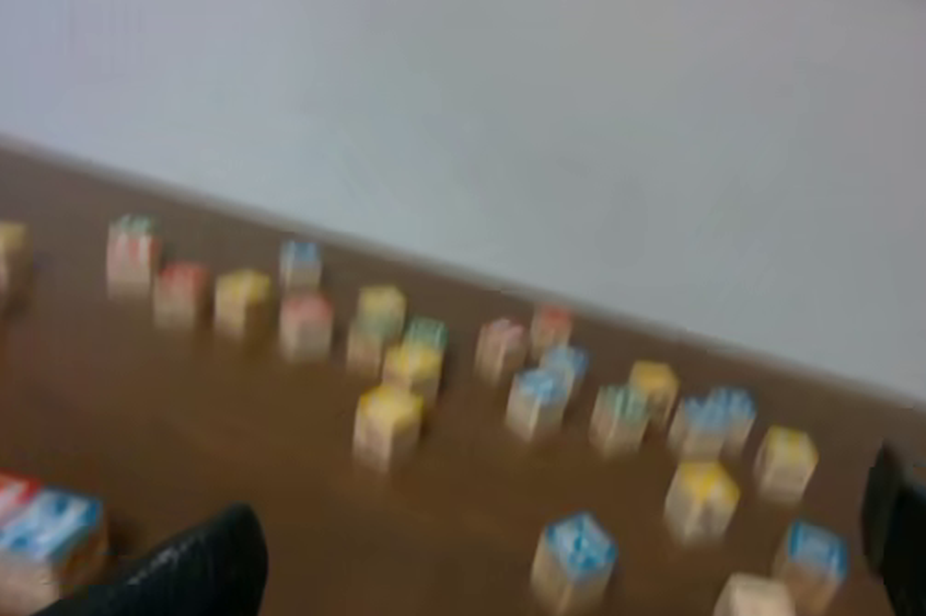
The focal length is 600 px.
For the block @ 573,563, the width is 2 inches.
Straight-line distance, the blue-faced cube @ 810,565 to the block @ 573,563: 5 inches.
